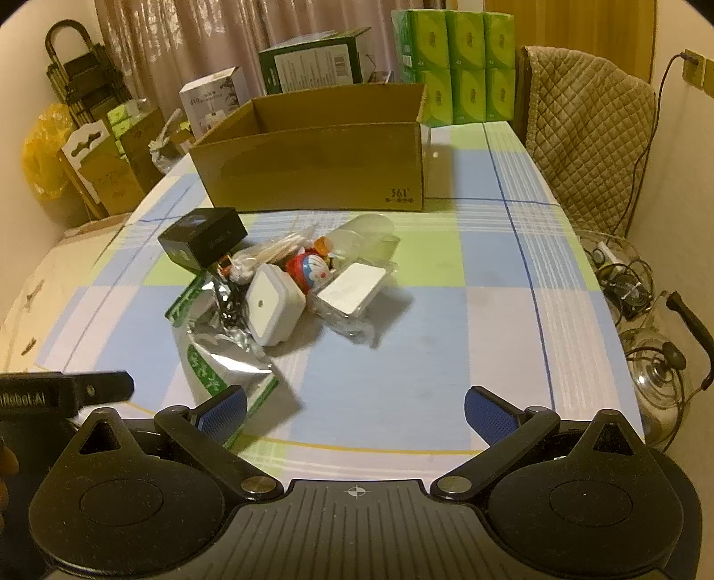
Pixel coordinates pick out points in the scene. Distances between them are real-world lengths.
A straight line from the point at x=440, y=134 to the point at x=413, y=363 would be 503 millimetres long.
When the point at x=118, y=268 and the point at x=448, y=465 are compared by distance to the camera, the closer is the point at x=448, y=465.
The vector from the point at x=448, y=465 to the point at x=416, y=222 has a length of 292 millimetres.
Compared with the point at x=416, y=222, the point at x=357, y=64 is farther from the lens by 97 millimetres.
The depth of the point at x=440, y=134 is 581 millimetres.
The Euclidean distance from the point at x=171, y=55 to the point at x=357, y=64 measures 1506 millimetres.
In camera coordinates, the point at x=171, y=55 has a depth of 1192 millimetres.
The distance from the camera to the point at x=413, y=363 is 287 millimetres.
